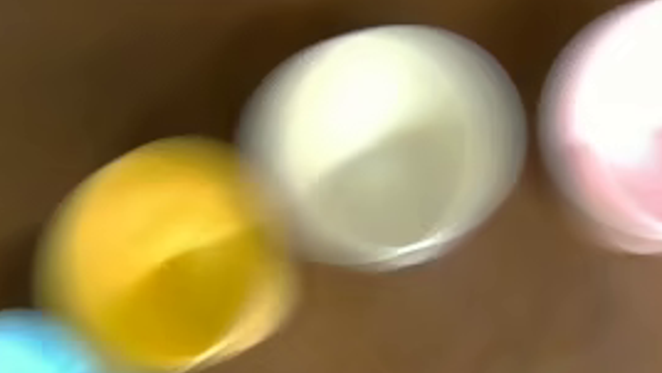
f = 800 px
Question: How broad is the yellow bowl near column 166, row 275? Tell me briefly.
Answer: Close to 82 millimetres.

Question: How far is the yellow bowl near column 166, row 275 from where the picture was taken? Answer in a sentence.
Answer: Its depth is about 297 millimetres.

